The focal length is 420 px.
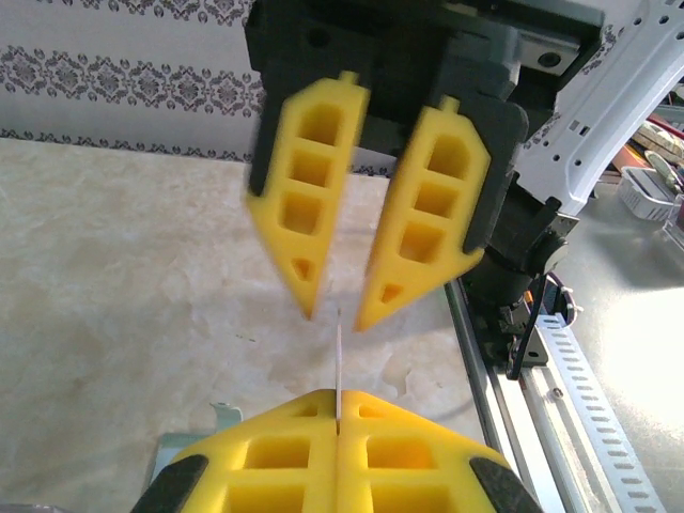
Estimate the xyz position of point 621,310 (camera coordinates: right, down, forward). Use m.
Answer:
(0.355, 0.062, 0.515)

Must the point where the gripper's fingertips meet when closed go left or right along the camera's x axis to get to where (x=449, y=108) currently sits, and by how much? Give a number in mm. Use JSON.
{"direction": "right", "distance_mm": 28}

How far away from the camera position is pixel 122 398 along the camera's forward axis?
356 millimetres

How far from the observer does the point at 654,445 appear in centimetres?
39.2

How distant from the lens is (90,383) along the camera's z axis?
1.188 feet

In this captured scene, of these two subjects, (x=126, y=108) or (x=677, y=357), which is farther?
(x=126, y=108)

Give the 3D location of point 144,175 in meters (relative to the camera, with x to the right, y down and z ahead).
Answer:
(-0.268, -0.119, 0.591)

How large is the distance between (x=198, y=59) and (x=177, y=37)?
0.037m

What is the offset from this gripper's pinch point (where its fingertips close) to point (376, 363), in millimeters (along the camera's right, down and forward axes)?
(40, 68, 320)

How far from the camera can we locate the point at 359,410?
8.1 centimetres

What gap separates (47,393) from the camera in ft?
1.150

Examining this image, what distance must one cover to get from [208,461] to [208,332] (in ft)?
1.218

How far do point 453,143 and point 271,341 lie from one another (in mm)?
343

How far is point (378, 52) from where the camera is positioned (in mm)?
119

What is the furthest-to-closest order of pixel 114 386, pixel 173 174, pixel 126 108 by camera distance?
pixel 126 108 → pixel 173 174 → pixel 114 386

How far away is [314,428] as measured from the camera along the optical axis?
7.3cm

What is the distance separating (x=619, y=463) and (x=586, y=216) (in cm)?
40.7

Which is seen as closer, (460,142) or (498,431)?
(460,142)

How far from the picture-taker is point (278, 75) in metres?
0.106

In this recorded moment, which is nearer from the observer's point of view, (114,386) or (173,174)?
(114,386)

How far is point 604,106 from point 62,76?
71.1cm

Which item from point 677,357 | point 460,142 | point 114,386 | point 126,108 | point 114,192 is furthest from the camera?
point 126,108

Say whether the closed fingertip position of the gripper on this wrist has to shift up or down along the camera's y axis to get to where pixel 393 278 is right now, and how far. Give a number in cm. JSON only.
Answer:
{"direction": "up", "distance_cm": 2.9}

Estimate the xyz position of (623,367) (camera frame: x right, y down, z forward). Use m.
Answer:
(0.315, 0.117, 0.454)

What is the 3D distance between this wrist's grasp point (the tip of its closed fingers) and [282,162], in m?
0.063

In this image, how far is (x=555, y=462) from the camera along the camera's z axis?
36.4 cm

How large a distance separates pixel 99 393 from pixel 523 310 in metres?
0.432
